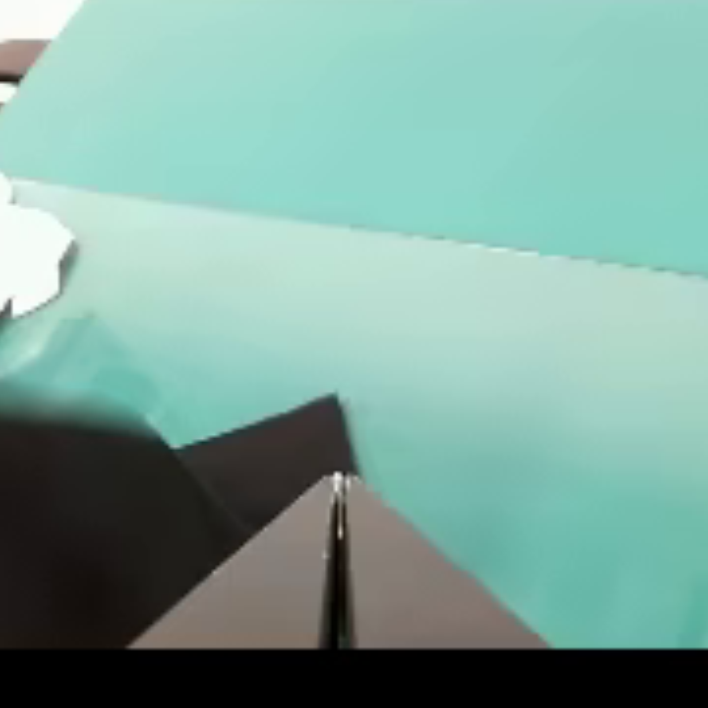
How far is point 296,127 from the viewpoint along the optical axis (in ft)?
2.869

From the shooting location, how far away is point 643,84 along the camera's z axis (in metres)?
0.777

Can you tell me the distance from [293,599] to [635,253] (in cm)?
61.3

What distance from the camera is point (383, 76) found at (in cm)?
88.2

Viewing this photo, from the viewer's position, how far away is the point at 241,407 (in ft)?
2.286

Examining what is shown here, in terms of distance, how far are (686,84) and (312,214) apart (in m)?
0.324

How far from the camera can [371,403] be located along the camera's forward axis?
66.4 cm

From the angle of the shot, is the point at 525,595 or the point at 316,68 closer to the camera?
the point at 525,595

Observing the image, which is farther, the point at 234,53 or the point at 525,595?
the point at 234,53

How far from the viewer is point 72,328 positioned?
0.803 meters

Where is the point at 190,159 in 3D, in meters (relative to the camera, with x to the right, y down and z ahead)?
(-0.163, -0.195, 0.895)

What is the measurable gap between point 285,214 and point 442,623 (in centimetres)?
72.3

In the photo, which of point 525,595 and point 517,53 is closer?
point 525,595

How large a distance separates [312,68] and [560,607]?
0.605m

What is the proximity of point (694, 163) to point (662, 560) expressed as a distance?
32.6cm

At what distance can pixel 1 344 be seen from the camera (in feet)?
2.682

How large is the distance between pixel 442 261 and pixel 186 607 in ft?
2.070

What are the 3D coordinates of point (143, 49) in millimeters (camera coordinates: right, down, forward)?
(-245, -355, 1040)

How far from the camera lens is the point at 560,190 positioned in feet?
2.411

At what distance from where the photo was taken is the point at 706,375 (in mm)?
607

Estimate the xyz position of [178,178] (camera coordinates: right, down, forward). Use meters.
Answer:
(-0.173, -0.173, 0.882)
